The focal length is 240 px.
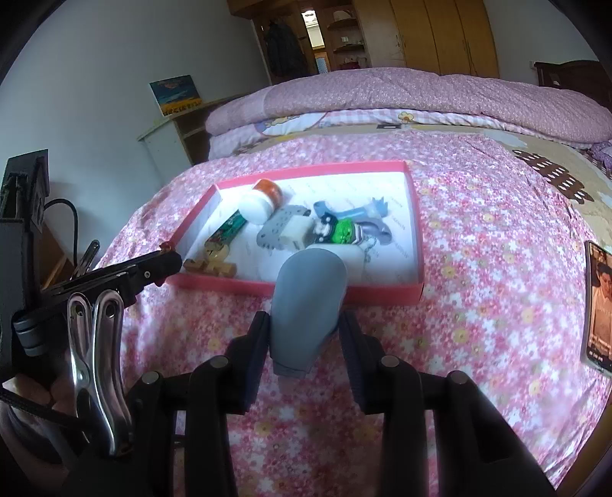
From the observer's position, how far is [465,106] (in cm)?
50.4

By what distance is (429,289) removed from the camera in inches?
6.82

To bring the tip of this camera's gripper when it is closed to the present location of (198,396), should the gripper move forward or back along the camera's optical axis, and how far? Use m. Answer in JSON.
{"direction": "back", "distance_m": 0.072}

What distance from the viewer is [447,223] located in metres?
0.21

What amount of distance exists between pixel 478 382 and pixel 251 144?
2.906ft

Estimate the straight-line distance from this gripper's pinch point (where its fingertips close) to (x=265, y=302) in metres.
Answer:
0.09

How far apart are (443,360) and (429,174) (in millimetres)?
230

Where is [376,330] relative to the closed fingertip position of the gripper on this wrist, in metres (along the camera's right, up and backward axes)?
(0.051, -0.018, -0.035)

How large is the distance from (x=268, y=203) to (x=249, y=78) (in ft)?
10.12

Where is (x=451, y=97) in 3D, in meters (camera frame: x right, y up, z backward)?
(0.457, 0.506, -0.510)

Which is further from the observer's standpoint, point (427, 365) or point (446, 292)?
point (446, 292)

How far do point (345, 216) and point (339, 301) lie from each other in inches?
4.71

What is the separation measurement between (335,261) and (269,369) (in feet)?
0.33

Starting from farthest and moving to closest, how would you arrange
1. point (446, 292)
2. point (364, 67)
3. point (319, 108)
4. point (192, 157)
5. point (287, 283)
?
point (364, 67), point (192, 157), point (319, 108), point (446, 292), point (287, 283)

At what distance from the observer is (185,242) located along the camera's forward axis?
287 mm

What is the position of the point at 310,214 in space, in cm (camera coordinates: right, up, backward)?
(0.4, 4.9, -26.8)

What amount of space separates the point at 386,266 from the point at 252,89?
10.319 ft

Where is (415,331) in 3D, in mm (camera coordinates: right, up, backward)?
(81, -55, -155)

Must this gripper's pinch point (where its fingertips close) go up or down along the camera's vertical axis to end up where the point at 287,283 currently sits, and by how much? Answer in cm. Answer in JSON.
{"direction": "up", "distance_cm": 2.2}

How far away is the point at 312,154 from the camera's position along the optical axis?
0.43 meters

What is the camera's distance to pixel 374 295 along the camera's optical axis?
163mm

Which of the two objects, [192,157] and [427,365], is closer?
[427,365]

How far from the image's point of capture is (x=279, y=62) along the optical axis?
235.1cm

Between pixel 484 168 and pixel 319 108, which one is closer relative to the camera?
pixel 484 168

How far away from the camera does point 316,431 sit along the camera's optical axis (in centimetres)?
12.6

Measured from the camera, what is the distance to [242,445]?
0.12 meters

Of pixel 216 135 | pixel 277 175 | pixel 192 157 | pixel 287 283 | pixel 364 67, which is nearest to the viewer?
pixel 287 283
